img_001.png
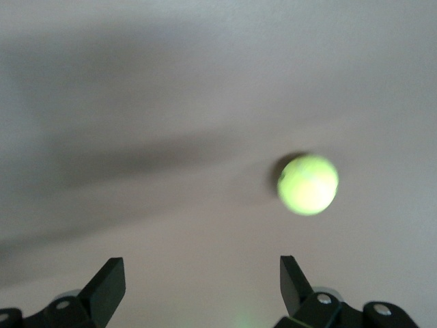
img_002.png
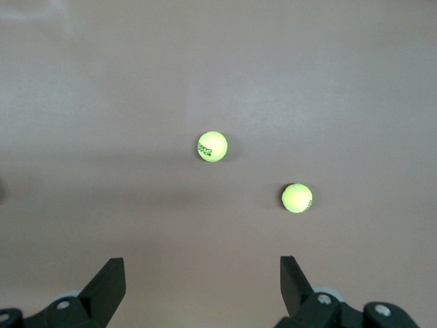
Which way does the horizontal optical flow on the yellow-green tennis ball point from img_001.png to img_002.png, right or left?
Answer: left
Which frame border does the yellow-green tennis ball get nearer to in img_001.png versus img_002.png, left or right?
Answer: right
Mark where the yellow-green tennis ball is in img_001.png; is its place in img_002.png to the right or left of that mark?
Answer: left
